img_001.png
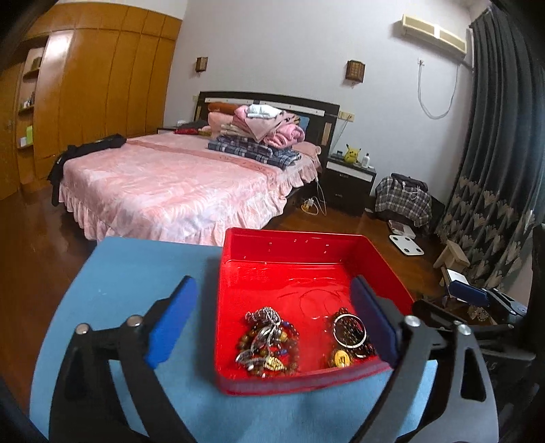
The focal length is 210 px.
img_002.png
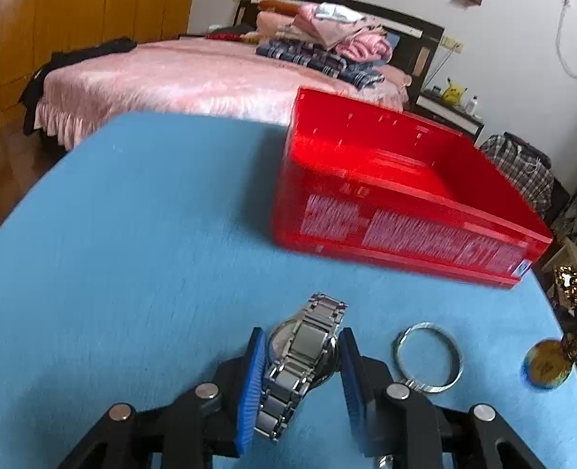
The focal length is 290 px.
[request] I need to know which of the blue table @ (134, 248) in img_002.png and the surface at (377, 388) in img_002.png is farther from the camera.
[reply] the blue table @ (134, 248) in img_002.png
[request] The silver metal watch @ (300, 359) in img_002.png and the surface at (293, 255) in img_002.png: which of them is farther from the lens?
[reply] the surface at (293, 255) in img_002.png
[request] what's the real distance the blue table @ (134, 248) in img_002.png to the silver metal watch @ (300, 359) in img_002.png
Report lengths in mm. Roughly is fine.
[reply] 141mm
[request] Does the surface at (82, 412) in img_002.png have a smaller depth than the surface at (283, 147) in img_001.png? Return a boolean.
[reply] true
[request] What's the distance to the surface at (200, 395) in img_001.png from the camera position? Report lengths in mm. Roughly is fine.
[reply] 150mm
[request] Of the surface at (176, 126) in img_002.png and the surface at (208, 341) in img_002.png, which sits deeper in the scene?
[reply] the surface at (176, 126) in img_002.png
